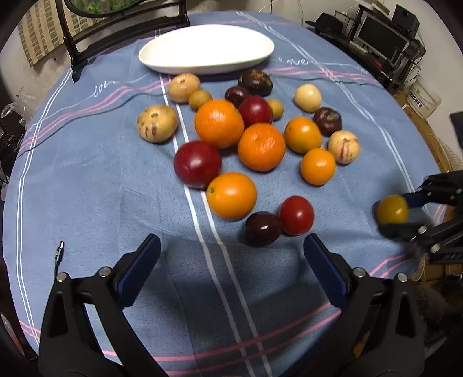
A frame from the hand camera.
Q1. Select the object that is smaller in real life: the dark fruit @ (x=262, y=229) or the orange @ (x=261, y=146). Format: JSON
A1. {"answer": "dark fruit"}

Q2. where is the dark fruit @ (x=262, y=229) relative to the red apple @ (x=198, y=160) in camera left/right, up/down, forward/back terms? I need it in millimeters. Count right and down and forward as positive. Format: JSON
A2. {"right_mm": 47, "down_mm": 50, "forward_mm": -14}

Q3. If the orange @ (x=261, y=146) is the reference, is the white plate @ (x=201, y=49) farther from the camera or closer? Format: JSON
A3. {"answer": "farther"}

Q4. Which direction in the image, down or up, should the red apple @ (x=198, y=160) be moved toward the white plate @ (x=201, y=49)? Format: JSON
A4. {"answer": "up"}

